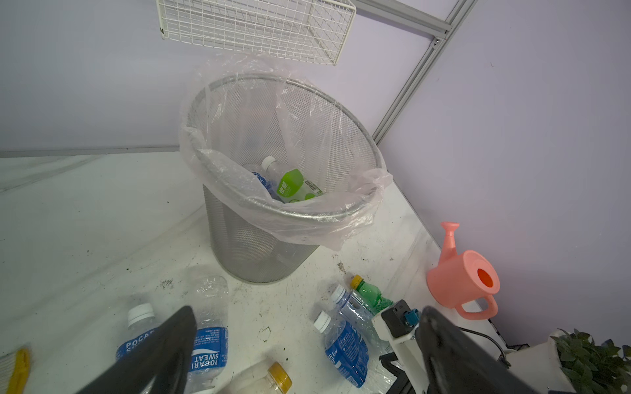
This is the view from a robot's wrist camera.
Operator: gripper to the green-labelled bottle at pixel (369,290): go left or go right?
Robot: right
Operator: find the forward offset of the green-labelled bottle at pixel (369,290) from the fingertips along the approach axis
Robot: 27.2 cm
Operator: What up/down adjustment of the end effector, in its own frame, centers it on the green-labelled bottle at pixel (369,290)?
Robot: down 29.7 cm
